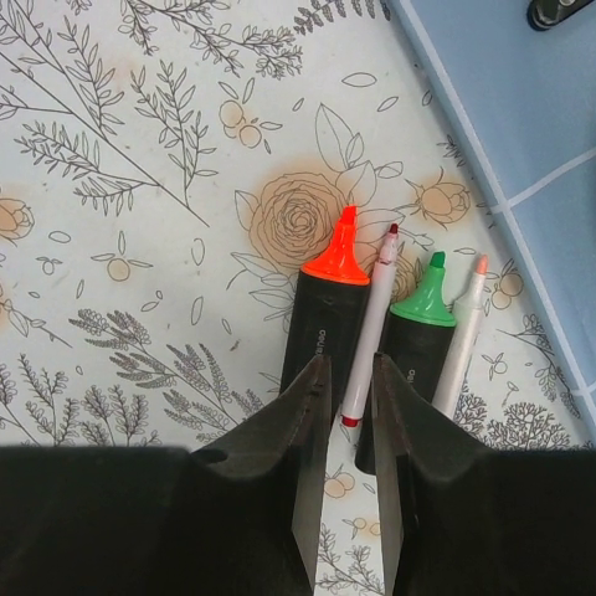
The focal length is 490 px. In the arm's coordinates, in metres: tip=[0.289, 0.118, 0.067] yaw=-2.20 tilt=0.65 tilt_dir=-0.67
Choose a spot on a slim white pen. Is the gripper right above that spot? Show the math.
Slim white pen: at (384, 273)
Going straight down, the gripper lands at: (349, 330)
Offset right in the picture ≈ 0.013 m
Offset up in the picture ≈ 0.021 m
Picture right, in the arm's axes = (cos(yaw), sin(yaw)) = (cos(-2.20), sin(-2.20)) = (-0.589, -0.808)
Picture up, in the arm's axes = (-sin(yaw), cos(yaw)) = (0.808, -0.589)
Move = offset right × picture right + offset up × picture up = 0.013 × (-0.589, -0.808) + 0.021 × (0.808, -0.589) = (0.009, -0.023) m
New position = tip + move = (0.289, 0.118) + (0.009, -0.023) = (0.298, 0.095) m
Length of the move = √(0.009² + (-0.023)²) = 0.025 m
Lined up (within 0.02 m)? 0.025 ≥ 0.02, so no
